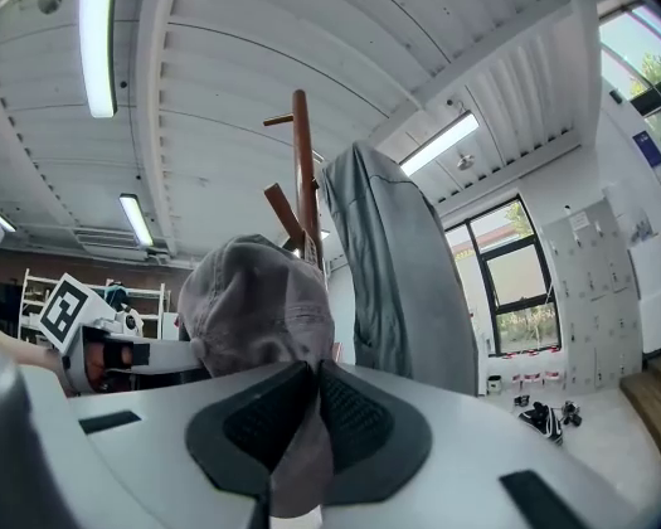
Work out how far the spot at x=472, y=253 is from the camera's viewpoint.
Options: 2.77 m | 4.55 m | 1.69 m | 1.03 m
2.77 m

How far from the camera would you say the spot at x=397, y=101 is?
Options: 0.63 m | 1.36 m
1.36 m

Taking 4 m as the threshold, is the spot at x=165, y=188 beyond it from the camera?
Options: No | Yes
No

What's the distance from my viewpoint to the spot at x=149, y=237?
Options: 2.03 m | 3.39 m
2.03 m

